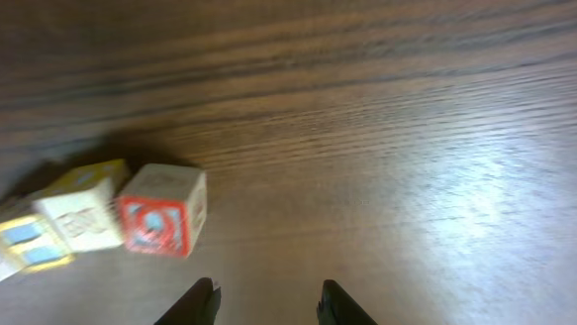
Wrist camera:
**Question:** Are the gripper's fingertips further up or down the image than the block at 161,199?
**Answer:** down

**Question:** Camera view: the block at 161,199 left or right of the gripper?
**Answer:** left

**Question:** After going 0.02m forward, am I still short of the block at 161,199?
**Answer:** yes

